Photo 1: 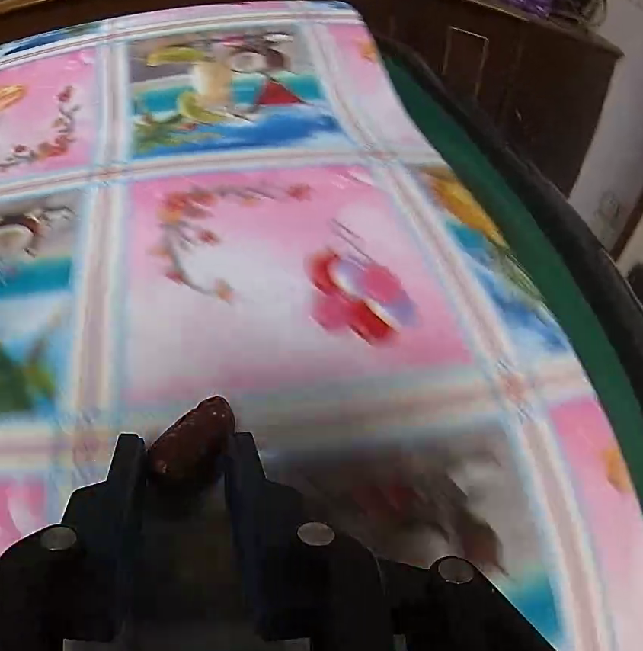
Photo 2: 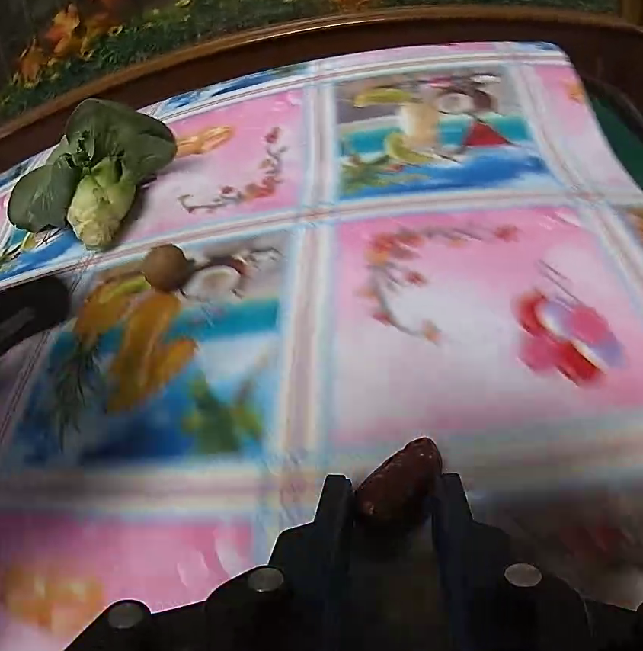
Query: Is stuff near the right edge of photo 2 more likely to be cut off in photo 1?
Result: No.
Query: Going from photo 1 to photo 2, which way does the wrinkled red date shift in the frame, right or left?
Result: Right.
